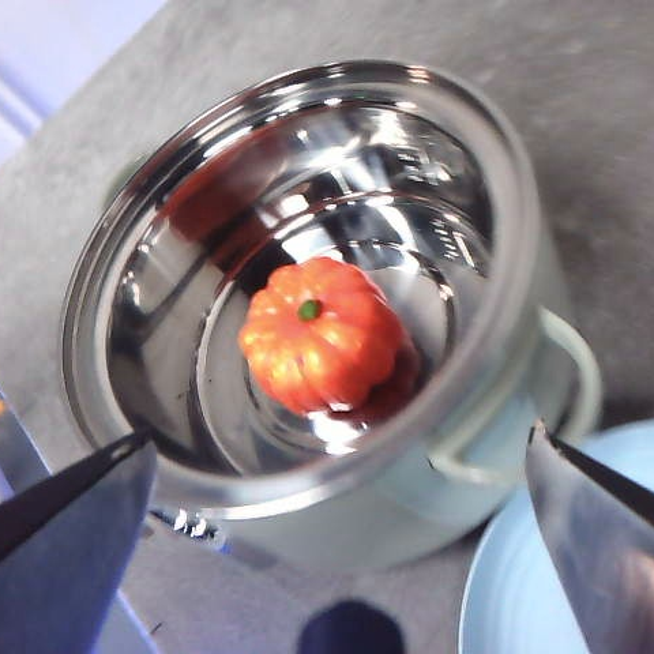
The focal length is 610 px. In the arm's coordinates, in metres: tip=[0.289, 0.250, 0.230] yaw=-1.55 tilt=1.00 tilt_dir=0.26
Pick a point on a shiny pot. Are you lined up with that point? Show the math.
Shiny pot: pixel (209, 209)
Going straight down, the gripper lands at: (481, 603)
Error right in the image ≈ -0.122 m
Error up in the image ≈ 0.207 m
Image right, in the arm's axes = (cos(yaw), sin(yaw)) = (cos(-1.55), sin(-1.55)) = (0.021, -1.000)
Image up, in the arm's axes = (-sin(yaw), cos(yaw)) = (1.000, 0.021)
Move = error right * image right + error up * image up = -0.122 * (0.021, -1.000) + 0.207 * (1.000, 0.021) = (0.204, 0.126) m
Goal = tip + move = (0.289, 0.250) + (0.204, 0.126) = (0.493, 0.376) m
Distance to move = sqrt(0.204^2 + 0.126^2) = 0.240 m
Lined up (within 0.02 m)? 0.240 >= 0.02, so no
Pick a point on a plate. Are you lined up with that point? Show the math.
Plate: pixel (523, 589)
Going straight down, the gripper lands at: (481, 603)
Error right in the image ≈ 0.019 m
Error up in the image ≈ 0.009 m
Image right, in the arm's axes = (cos(yaw), sin(yaw)) = (cos(-1.55), sin(-1.55)) = (0.021, -1.000)
Image up, in the arm's axes = (-sin(yaw), cos(yaw)) = (1.000, 0.021)
Move = error right * image right + error up * image up = 0.019 * (0.021, -1.000) + 0.009 * (1.000, 0.021) = (0.009, -0.019) m
Goal = tip + move = (0.289, 0.250) + (0.009, -0.019) = (0.298, 0.231) m
Distance to move = sqrt(0.009^2 + (-0.019)^2) = 0.021 m
Lined up (within 0.02 m)? 0.021 >= 0.02, so no
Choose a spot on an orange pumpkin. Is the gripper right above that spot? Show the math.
Orange pumpkin: pixel (318, 334)
Going straight down, the gripper lands at: (481, 603)
Error right in the image ≈ -0.050 m
Error up in the image ≈ 0.105 m
Image right, in the arm's axes = (cos(yaw), sin(yaw)) = (cos(-1.55), sin(-1.55)) = (0.021, -1.000)
Image up, in the arm's axes = (-sin(yaw), cos(yaw)) = (1.000, 0.021)
Move = error right * image right + error up * image up = -0.050 * (0.021, -1.000) + 0.105 * (1.000, 0.021) = (0.104, 0.052) m
Goal = tip + move = (0.289, 0.250) + (0.104, 0.052) = (0.393, 0.302) m
Distance to move = sqrt(0.104^2 + 0.052^2) = 0.116 m
Lined up (within 0.02 m)? 0.116 >= 0.02, so no
